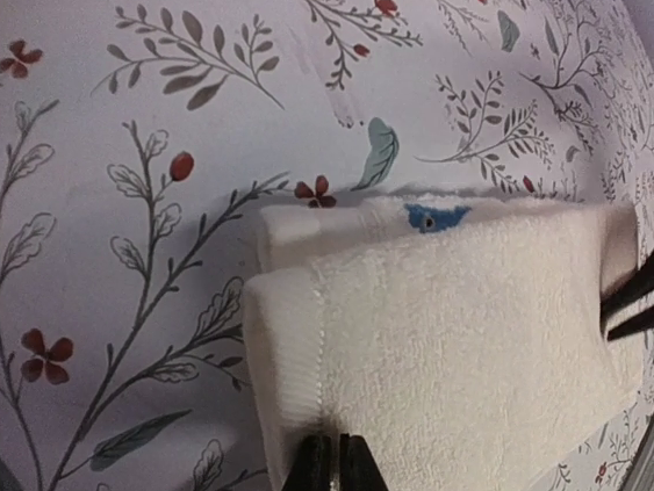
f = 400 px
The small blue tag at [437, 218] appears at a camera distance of 13 cm.
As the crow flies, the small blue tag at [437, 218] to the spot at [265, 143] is 6 cm.
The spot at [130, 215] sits 9 cm from the camera.
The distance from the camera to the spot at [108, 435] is 8 cm.
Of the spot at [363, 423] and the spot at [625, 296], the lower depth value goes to the spot at [363, 423].
